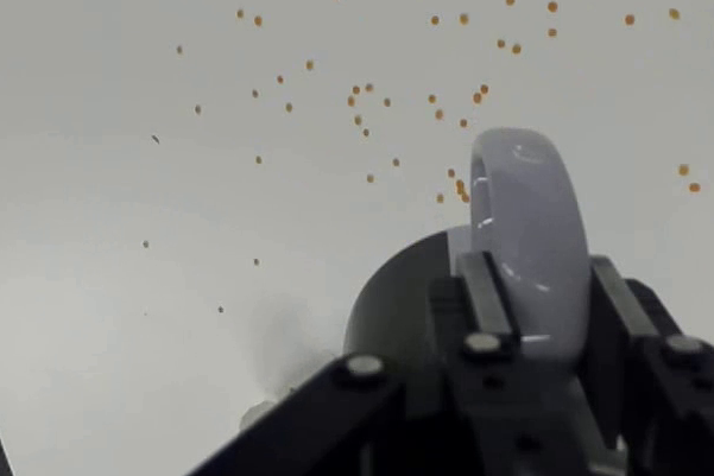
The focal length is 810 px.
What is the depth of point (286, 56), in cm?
45.4
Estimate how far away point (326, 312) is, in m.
0.494
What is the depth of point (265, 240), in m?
0.503
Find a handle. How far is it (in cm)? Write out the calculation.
Pixel: (534, 223)
Edges: (468, 245), (587, 245)
Apparent span = 587 − 468 = 119 px
Real span ≈ 2.4 cm
Depth = focal length × real span ÷ apparent span = 810 × 2.4 ÷ 119 = 16.3 cm
